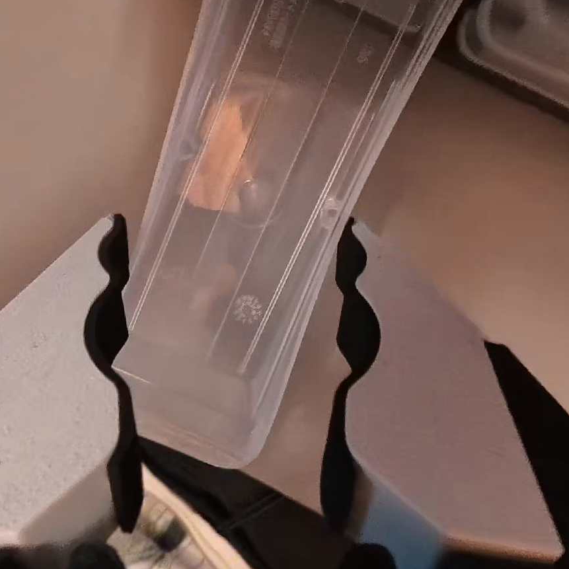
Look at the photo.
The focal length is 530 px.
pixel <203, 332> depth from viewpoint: 0.20m.
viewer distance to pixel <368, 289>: 0.11m.
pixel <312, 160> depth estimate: 0.18m.
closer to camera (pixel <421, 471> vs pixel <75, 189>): Pixel <421, 471>.
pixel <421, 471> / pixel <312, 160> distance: 0.13m.
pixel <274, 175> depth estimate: 0.19m.
